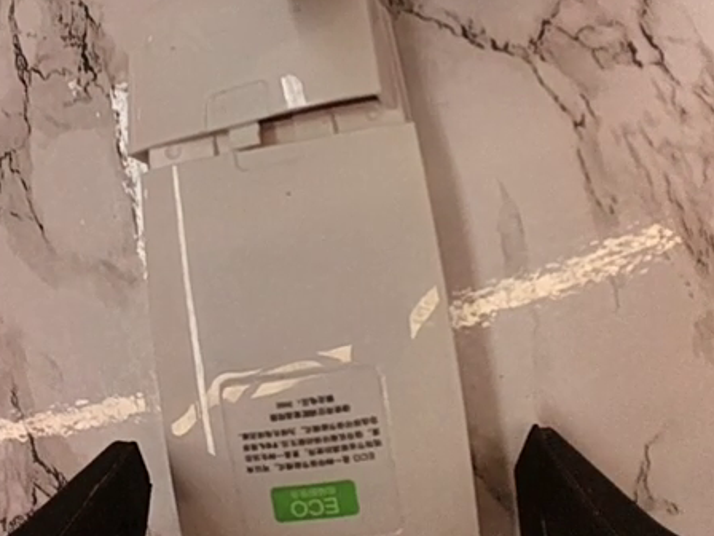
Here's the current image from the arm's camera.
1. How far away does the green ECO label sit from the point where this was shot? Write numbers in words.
Eighty-four millimetres
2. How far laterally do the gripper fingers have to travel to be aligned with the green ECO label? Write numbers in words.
Four millimetres to the left
